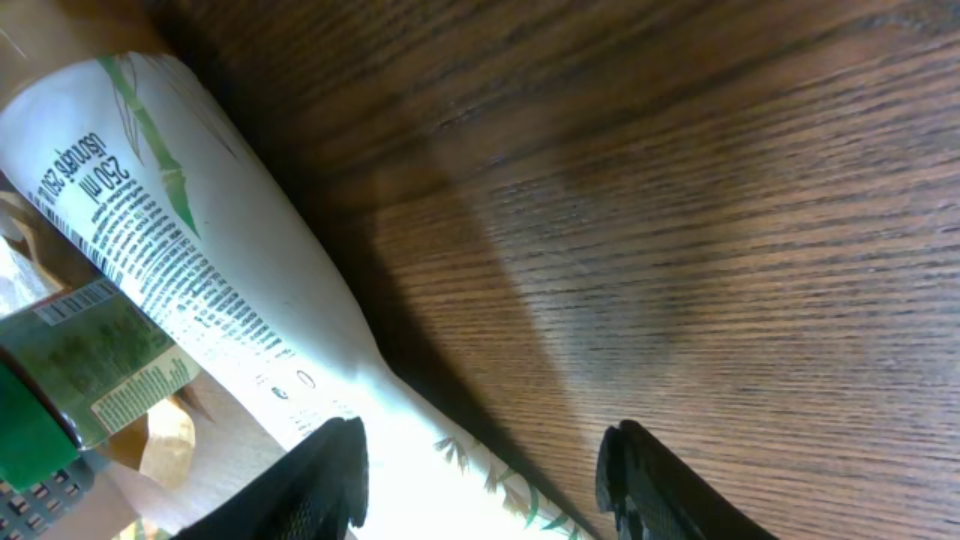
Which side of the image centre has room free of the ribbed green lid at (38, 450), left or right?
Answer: right
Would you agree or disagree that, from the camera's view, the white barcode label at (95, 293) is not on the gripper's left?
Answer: disagree
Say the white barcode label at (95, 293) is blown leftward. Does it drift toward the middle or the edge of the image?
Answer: the edge
